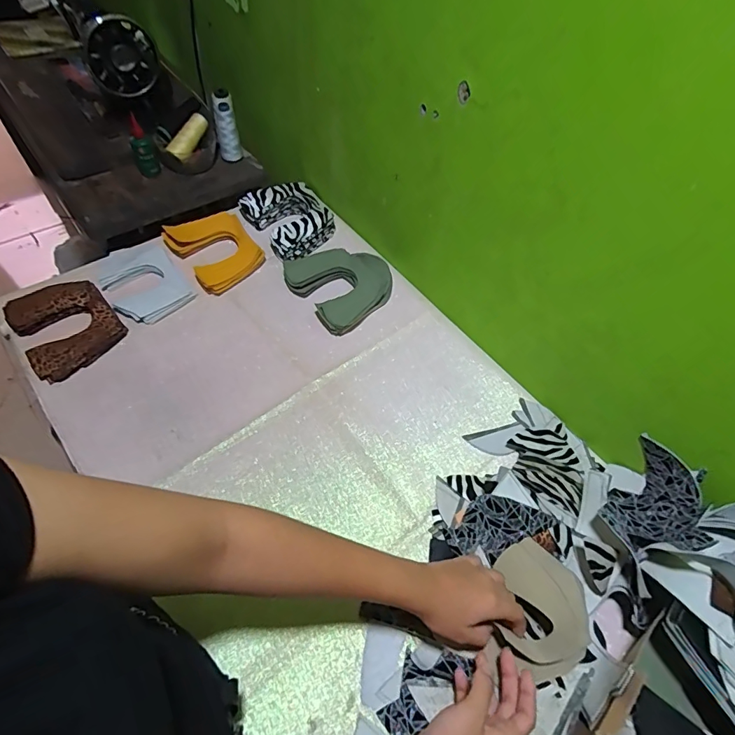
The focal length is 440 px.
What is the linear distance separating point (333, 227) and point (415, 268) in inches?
7.38

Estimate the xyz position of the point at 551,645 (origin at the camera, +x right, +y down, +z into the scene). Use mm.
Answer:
(197, 296, 467)

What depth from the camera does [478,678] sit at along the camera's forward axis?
38.0 centimetres

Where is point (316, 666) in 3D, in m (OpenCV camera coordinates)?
(-0.057, 0.334, 0.488)

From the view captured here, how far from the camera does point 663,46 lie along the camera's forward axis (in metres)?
0.382

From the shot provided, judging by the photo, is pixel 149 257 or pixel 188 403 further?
pixel 149 257

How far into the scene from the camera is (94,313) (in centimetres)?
70.1

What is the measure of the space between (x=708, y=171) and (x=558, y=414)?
385mm

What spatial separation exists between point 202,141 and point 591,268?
83.6 centimetres

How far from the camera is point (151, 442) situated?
0.608 metres

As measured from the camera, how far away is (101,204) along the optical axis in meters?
0.942

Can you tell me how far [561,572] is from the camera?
51.3cm

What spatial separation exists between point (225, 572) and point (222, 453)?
29.5 centimetres

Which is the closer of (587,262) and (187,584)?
(187,584)

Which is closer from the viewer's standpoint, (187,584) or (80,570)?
(80,570)

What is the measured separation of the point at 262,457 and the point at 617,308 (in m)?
0.493

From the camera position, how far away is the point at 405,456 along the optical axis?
2.079ft

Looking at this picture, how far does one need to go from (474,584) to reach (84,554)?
350mm

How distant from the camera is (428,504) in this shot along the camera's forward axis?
1.964 ft

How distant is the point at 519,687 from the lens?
0.413 m

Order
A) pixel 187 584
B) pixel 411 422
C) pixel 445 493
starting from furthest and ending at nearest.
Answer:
pixel 411 422 > pixel 445 493 > pixel 187 584

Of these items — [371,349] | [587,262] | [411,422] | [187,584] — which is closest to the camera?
[187,584]

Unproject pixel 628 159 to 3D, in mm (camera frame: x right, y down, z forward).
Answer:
(267, -212, 447)
